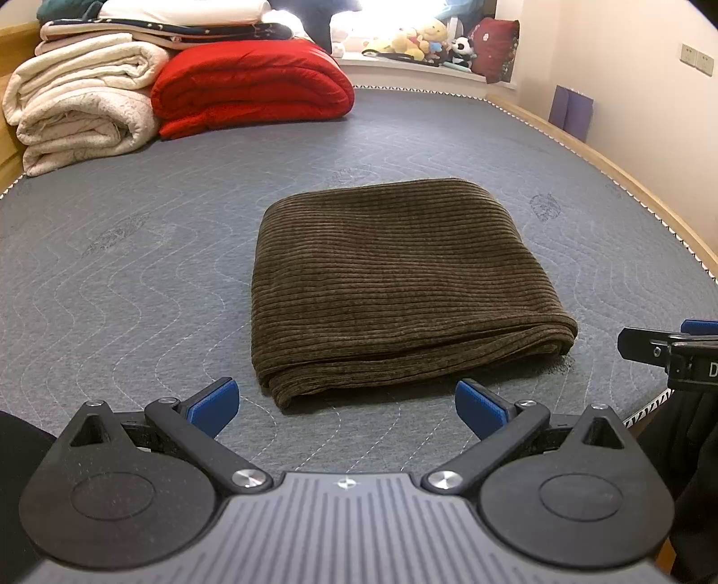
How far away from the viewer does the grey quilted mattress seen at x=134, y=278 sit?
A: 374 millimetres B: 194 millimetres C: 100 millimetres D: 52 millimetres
A: 374 millimetres

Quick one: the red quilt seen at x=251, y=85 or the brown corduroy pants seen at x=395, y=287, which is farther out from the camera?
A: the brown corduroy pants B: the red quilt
B: the red quilt

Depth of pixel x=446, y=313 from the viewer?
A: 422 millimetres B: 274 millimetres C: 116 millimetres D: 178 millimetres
B: 274 millimetres

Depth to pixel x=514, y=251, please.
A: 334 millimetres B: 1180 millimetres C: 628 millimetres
A: 334 millimetres

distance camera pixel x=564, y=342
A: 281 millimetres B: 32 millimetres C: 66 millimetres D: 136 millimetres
A: 281 millimetres

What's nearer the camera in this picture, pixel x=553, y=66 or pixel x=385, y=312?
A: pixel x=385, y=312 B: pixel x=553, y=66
A: pixel x=385, y=312

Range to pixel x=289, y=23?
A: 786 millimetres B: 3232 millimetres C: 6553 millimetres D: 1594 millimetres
A: 786 millimetres

